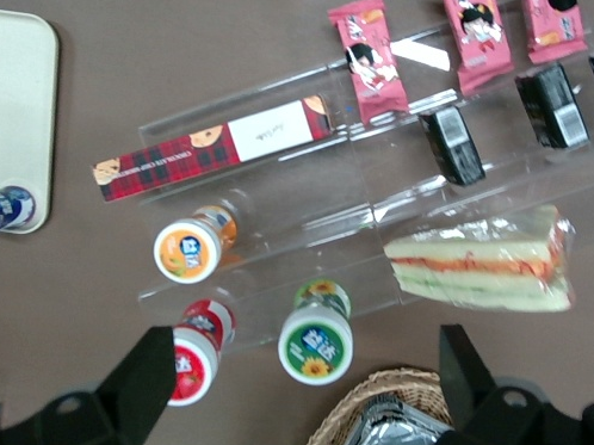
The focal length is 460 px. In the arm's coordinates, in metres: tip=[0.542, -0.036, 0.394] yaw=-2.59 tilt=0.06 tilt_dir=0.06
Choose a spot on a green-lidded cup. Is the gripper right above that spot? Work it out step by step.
Green-lidded cup: at (315, 332)
Going straight down, the gripper lands at: (350, 183)
Gap right in the picture ≈ -0.020 m
Gap up in the picture ≈ -0.080 m
Picture right, in the arm's axes = (cos(yaw), sin(yaw)) = (cos(-2.59), sin(-2.59)) = (-0.852, -0.524)
Picture up, in the arm's axes = (-sin(yaw), cos(yaw)) = (0.524, -0.852)
Move = gap right × picture right + gap up × picture up = -0.020 × (-0.852, -0.524) + (-0.080) × (0.524, -0.852) = (-0.025, 0.079) m
New position = tip + move = (0.542, -0.036) + (-0.025, 0.079) = (0.517, 0.043) m
Distance to move = √((-0.025)² + 0.079²) = 0.083 m
Lined up (within 0.02 m)? 0.083 ≥ 0.02, so no
